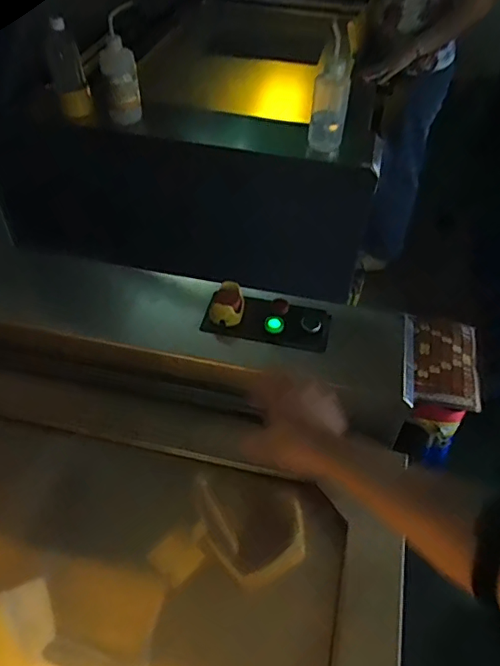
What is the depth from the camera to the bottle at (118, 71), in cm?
108.4
